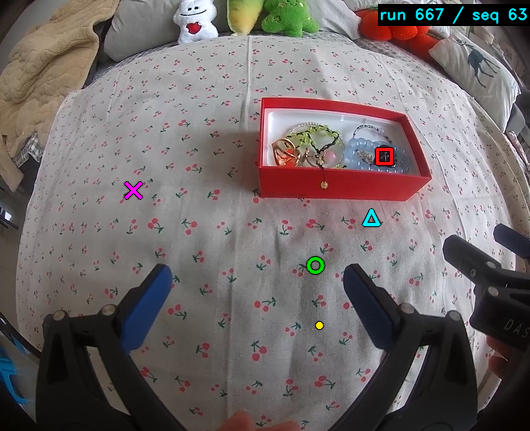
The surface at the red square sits 16.7 cm from the camera.
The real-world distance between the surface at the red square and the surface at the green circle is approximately 12.5 cm.
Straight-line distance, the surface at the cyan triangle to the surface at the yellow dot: 11.8 cm.
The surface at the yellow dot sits 14.7 cm from the camera.
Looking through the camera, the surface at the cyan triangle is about 18.7 cm away.
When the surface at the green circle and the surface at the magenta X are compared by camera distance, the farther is the surface at the magenta X.
